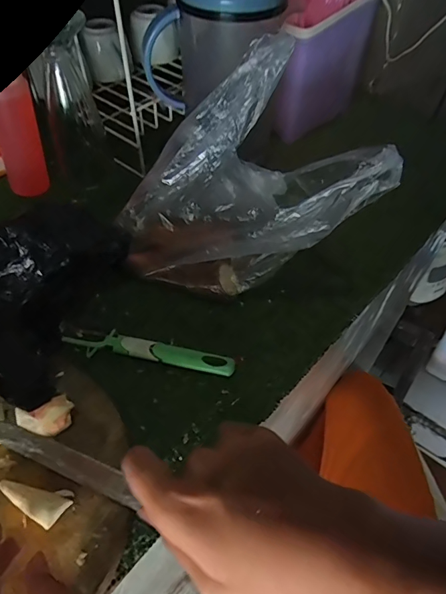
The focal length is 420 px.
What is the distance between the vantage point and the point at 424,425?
1432 millimetres

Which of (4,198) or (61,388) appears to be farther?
(4,198)

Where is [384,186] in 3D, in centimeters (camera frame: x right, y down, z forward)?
(11.8, -8.0, 30.7)

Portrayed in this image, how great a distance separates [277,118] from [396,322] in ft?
2.41

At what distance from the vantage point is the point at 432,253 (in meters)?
1.07

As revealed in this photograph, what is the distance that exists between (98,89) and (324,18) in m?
0.34

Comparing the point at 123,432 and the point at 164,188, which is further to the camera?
the point at 164,188

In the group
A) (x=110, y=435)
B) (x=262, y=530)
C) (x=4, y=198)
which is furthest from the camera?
(x=4, y=198)

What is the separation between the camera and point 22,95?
0.49m

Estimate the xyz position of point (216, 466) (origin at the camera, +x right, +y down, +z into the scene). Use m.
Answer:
(-0.003, 0.090, 0.224)

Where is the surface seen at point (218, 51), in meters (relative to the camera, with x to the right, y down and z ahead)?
(-0.005, -0.274, 0.470)

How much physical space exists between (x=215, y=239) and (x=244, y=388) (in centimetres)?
13.4

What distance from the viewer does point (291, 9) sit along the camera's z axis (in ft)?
1.77

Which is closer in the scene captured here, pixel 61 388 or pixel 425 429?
pixel 61 388

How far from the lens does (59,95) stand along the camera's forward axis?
1.670 ft

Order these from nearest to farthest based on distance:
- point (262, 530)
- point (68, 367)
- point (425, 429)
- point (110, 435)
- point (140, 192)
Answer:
point (262, 530) → point (110, 435) → point (68, 367) → point (140, 192) → point (425, 429)

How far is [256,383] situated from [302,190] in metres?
0.18

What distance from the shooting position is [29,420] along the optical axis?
324mm

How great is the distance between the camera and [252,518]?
0.666 feet

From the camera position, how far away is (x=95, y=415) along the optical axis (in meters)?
0.34

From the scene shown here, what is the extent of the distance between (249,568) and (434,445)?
1432mm

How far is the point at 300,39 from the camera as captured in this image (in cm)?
54.7

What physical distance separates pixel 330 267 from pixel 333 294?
3.4cm
